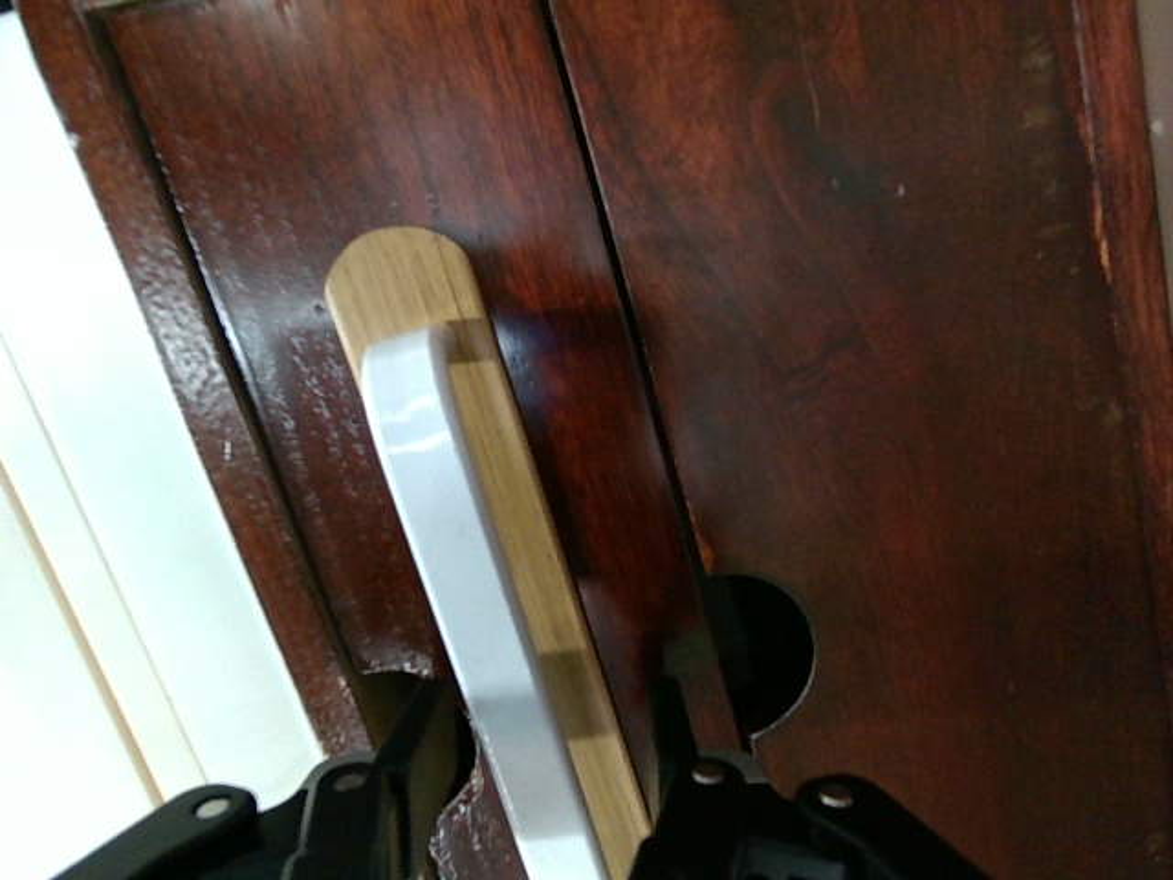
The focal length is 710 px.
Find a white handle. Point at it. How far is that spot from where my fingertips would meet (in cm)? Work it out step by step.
Where the fingertips would meet: at (539, 678), depth ≈ 16.3 cm
White handle: at (409, 398), depth ≈ 11.8 cm
Ahead = object depth − fingertip depth = 11.8 − 16.3 = -4.5 cm
Right of the fingertips ≈ -1.8 cm
Down from the fingertips ≈ -6.1 cm
Straight-line distance = √(ahead² + right² + down²) = √((-4.5)² + (-1.8)² + (-6.1)²) = 7.8 cm
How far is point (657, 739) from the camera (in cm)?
12.9
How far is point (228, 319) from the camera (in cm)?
14.5
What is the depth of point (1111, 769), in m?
0.172
